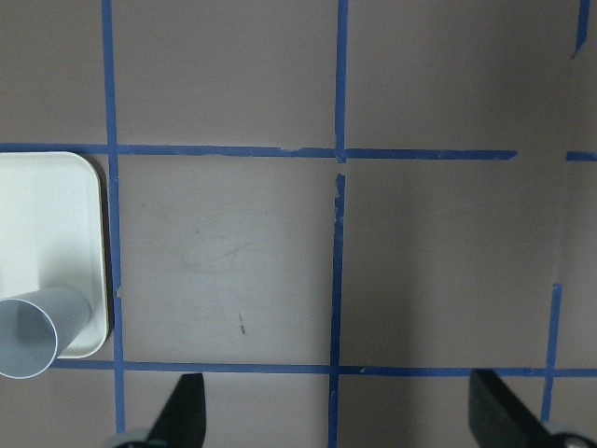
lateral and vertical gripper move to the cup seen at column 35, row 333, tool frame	12 inches to the left / 4 inches down.
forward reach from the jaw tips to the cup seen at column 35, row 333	11 inches.
